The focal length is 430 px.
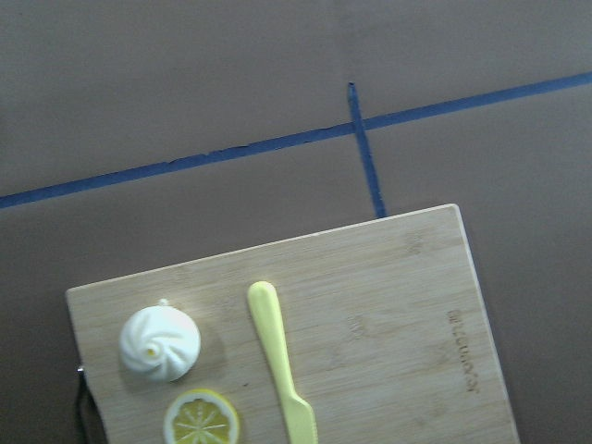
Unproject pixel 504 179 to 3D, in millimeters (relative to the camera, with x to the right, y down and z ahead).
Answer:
(181, -39, 375)

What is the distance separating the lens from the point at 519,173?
0.375m

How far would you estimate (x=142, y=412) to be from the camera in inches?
13.62

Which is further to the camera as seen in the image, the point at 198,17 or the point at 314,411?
the point at 198,17

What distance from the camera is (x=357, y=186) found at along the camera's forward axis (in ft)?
1.221

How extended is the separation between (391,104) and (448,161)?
7.0 centimetres

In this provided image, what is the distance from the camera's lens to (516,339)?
37.0cm

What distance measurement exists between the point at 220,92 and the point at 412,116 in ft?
0.550

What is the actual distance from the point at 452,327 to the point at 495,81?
0.711 feet

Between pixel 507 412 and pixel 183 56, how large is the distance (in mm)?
404

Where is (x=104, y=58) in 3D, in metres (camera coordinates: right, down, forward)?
(-0.167, -0.144, 0.372)

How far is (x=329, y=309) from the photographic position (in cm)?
35.2

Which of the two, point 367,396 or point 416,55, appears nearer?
point 367,396

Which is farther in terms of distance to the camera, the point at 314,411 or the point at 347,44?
the point at 347,44

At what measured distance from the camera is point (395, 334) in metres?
0.352

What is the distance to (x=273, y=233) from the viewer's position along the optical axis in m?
0.369

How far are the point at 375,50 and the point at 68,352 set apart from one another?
0.369m

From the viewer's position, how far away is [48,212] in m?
0.366

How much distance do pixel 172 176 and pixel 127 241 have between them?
68 millimetres

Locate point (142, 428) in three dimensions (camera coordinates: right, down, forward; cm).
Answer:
(-12.4, 16.4, 34.6)

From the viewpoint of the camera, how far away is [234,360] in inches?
13.73
